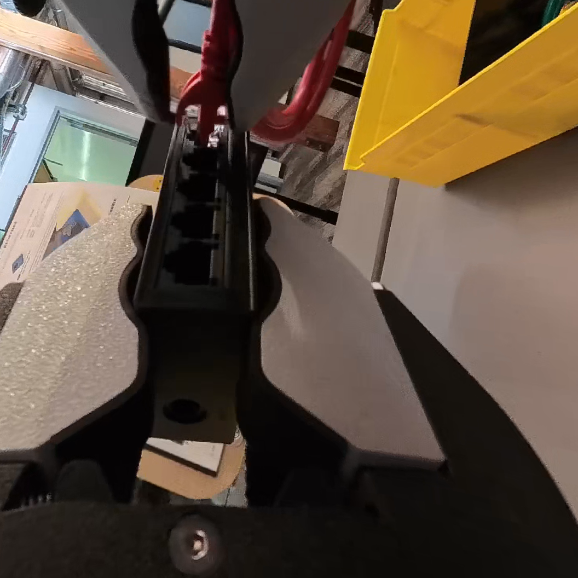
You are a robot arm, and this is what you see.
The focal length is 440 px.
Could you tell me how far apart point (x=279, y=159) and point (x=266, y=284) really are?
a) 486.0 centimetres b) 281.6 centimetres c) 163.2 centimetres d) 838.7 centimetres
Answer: a
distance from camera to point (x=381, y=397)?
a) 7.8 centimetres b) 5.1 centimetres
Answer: a
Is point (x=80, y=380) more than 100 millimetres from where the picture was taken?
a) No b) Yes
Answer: a
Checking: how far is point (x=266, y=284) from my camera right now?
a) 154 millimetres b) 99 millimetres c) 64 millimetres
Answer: b
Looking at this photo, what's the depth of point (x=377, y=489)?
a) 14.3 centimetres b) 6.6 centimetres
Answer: b
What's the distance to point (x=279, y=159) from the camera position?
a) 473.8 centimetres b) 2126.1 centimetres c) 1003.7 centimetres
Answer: a
